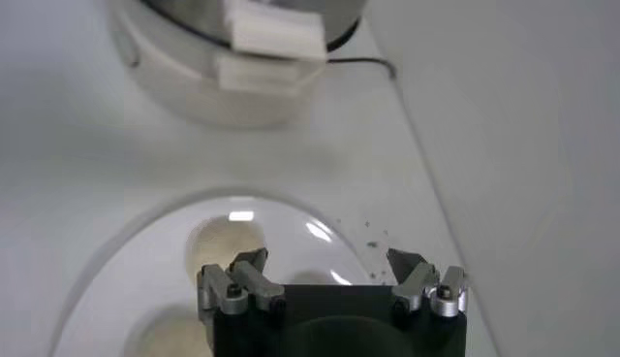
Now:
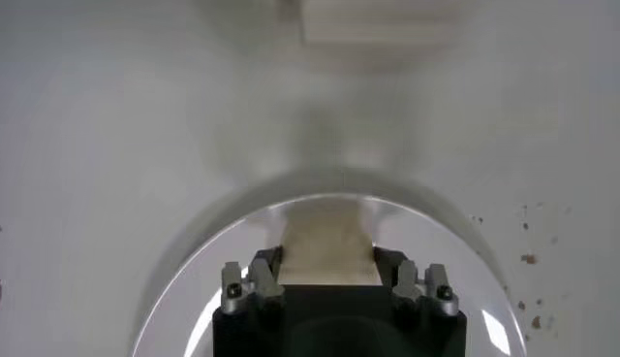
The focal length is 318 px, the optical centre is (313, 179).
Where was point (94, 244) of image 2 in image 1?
[53, 209]
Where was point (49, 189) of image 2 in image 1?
[20, 164]
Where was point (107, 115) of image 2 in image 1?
[81, 116]
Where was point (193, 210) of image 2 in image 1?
[143, 187]
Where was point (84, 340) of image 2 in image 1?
[28, 288]
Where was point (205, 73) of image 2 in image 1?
[163, 97]
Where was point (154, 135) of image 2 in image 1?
[118, 133]
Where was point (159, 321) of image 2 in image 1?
[108, 263]
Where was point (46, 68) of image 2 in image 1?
[35, 79]
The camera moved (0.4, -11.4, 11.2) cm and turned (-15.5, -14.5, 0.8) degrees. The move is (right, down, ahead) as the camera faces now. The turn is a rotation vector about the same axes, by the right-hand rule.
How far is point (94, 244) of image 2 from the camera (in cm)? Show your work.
In image 1: (53, 209)
Lens distortion: small
Without the rotation = (53, 209) rotated by (15.5, 14.5, -0.8) degrees = (165, 126)
Disparity in y = 126 - 244 = -118 px
Pixels from centre = 126 - 179 = -53 px
Depth = (focal length * move down - pixels from centre * move ahead) / disparity = (318 * (-11.4) - (-53) * 11.2) / (-118) = (-3625.2 - (-593.6)) / (-118) = -3031.6 / (-118) = 25.7 cm
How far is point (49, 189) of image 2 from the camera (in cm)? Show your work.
In image 1: (20, 164)
Lens distortion: small
Without the rotation = (20, 164) rotated by (15.5, 14.5, -0.8) degrees = (133, 88)
Disparity in y = 88 - 189 = -101 px
Pixels from centre = 88 - 179 = -91 px
Depth = (focal length * move down - pixels from centre * move ahead) / disparity = (318 * (-11.4) - (-91) * 11.2) / (-101) = (-3625.2 - (-1019.2)) / (-101) = -2606 / (-101) = 25.8 cm
